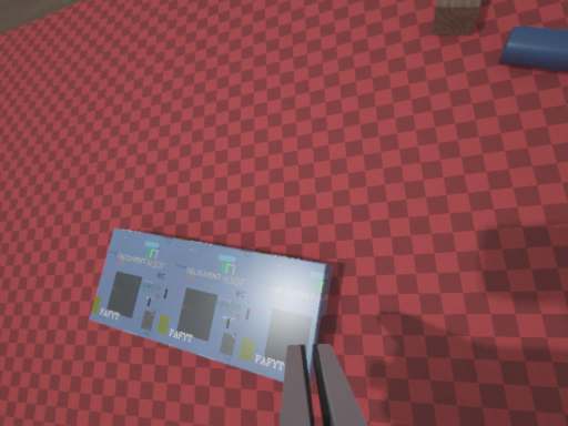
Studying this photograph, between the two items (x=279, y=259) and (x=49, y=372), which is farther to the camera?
(x=49, y=372)

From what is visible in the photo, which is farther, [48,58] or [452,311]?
[48,58]

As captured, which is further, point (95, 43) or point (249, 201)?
point (95, 43)

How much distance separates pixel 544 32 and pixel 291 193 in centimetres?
19.2

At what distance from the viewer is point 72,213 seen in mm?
309

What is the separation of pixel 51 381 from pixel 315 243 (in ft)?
0.90

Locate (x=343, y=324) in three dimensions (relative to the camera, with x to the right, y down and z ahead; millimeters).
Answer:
(41, 76, 204)

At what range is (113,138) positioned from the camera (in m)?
0.31

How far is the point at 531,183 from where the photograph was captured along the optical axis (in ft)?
0.62

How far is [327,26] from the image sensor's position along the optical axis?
261mm

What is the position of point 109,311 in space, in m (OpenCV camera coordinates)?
(-0.137, 0.077, 0.234)

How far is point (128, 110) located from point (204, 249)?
0.20 metres

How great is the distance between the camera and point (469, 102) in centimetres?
21.0

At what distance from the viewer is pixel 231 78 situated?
282 mm

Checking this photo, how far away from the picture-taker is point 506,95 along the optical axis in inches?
8.01

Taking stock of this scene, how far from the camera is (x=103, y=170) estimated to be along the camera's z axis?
0.31m

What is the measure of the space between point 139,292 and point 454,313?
0.727ft

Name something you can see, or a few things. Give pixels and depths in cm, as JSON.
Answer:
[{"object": "plug", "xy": [537, 48], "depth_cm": 18.8}, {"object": "box", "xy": [214, 300], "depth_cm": 20.8}, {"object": "block", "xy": [455, 17], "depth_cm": 20.9}]
